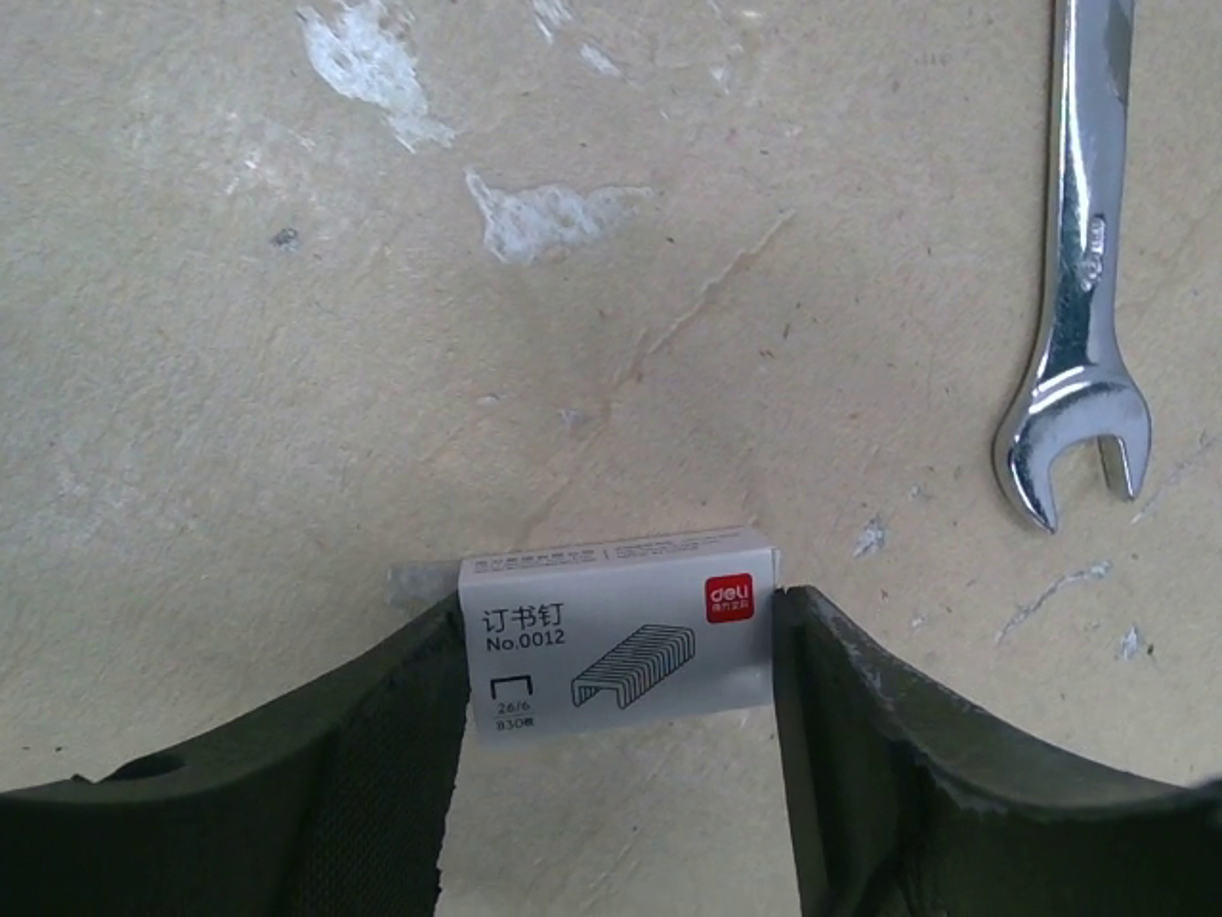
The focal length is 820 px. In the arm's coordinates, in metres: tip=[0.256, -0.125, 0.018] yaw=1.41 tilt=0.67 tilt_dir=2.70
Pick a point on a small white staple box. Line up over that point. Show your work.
Small white staple box: at (615, 629)
Spot straight below the gripper: (637, 605)
Offset right in the image ≈ -0.005 m
Offset up in the image ≈ -0.001 m
Image right, in the arm's axes = (cos(yaw), sin(yaw)) = (cos(1.41), sin(1.41)) = (0.160, 0.987)
Image up, in the arm's axes = (-sin(yaw), cos(yaw)) = (-0.987, 0.160)
Move = offset right × image right + offset up × image up = -0.005 × (0.160, 0.987) + (-0.001) × (-0.987, 0.160) = (0.000, -0.005) m
Target = tip + move = (0.256, -0.125) + (0.000, -0.005) = (0.256, -0.130) m
Length of the move = √(0.000² + (-0.005)²) = 0.005 m
Lined up to begin with (within 0.02 m)? 0.005 < 0.02, so yes
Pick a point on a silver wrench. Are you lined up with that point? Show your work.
Silver wrench: at (1081, 402)
Spot straight below the gripper: (637, 605)
Offset right in the image ≈ 0.089 m
Offset up in the image ≈ 0.036 m
Image right, in the arm's axes = (cos(yaw), sin(yaw)) = (cos(1.41), sin(1.41)) = (0.160, 0.987)
Image up, in the arm's axes = (-sin(yaw), cos(yaw)) = (-0.987, 0.160)
Move = offset right × image right + offset up × image up = 0.089 × (0.160, 0.987) + 0.036 × (-0.987, 0.160) = (-0.021, 0.094) m
Target = tip + move = (0.256, -0.125) + (-0.021, 0.094) = (0.235, -0.031) m
Length of the move = √((-0.021)² + 0.094²) = 0.096 m
Lined up (within 0.02 m)? 0.096 ≥ 0.02, so no
